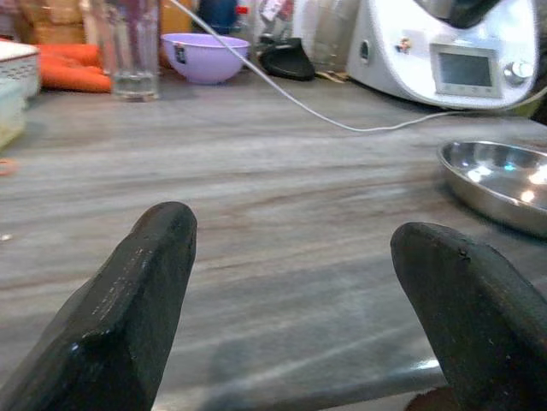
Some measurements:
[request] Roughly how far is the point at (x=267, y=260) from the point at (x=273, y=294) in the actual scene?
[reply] 2.7 cm
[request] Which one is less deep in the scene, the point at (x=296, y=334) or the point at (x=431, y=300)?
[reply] the point at (x=431, y=300)
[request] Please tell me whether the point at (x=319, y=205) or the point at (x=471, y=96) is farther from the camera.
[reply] the point at (x=471, y=96)
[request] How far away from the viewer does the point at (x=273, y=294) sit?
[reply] 18.8 cm
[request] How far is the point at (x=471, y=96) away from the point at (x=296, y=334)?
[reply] 54.1 cm
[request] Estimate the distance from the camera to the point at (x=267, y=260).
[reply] 21.0 cm
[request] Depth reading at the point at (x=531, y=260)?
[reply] 23.7 cm
